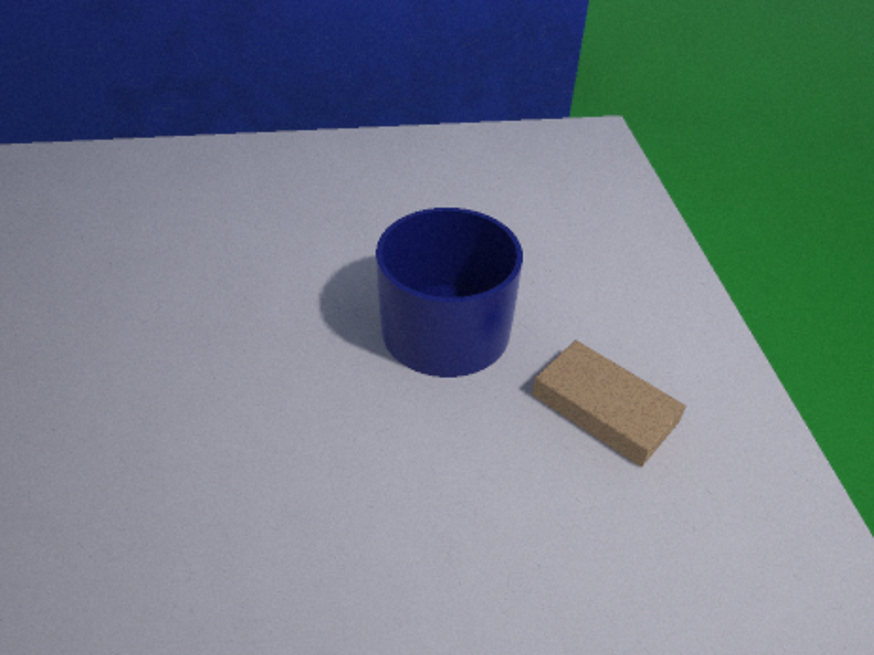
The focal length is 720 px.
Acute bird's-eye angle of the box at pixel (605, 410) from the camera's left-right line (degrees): 42 deg
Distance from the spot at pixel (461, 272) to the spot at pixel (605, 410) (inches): 6.5 inches
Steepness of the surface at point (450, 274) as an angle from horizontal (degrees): 88 deg
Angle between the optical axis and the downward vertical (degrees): 44 deg
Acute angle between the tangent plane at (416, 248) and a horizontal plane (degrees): 89 deg
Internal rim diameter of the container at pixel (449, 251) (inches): 3.7 inches
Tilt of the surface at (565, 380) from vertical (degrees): 90 deg
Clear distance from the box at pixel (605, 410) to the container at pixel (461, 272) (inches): 1.5 inches
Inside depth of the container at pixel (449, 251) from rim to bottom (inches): 2.9 inches
